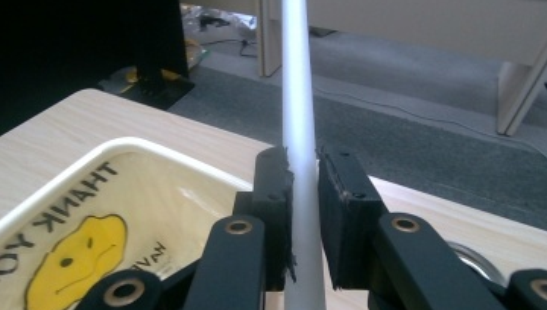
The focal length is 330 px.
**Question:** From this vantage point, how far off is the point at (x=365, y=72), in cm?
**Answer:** 185 centimetres

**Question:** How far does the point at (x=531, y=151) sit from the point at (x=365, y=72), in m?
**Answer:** 0.86 metres

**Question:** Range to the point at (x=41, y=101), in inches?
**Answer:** 50 inches

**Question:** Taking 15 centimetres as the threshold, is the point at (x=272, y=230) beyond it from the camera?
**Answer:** No

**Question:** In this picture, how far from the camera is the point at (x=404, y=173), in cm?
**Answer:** 129 centimetres

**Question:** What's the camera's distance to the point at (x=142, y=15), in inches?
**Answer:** 54 inches

